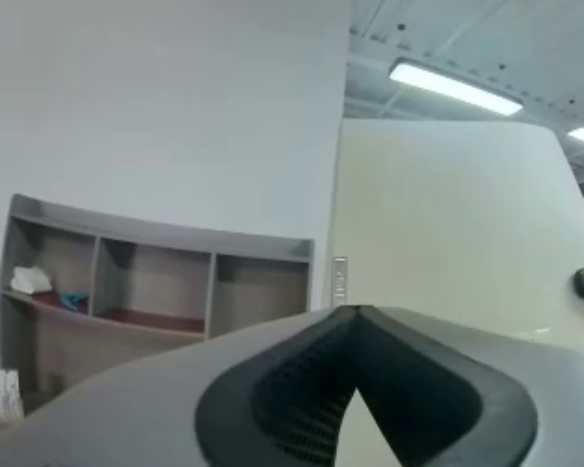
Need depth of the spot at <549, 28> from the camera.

1111 mm

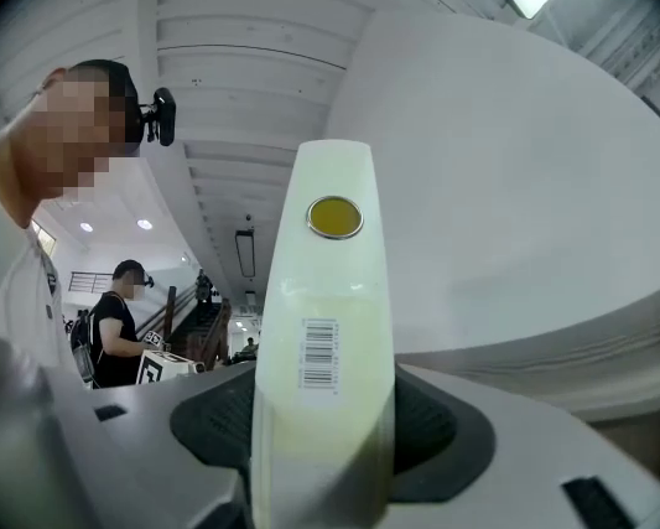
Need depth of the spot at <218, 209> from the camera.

2038 mm

